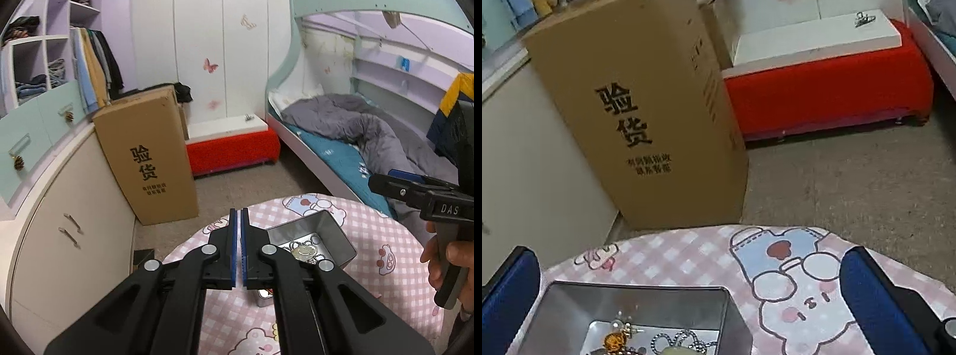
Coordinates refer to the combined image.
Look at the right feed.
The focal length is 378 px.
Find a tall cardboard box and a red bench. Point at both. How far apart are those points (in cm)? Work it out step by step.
Tall cardboard box: at (641, 103), depth ≈ 105.0 cm
Red bench: at (830, 90), depth ≈ 127.0 cm
Difference across the image ≈ 64.3 cm
Depth difference = 127.0 − 105.0 = 22.0 cm
Distance = √(difference across the image² + depth difference²) = √(64.3² + 22.0²) = 68.0 cm
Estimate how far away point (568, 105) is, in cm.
110.4
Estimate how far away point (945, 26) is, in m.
0.963
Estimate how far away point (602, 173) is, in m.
1.266
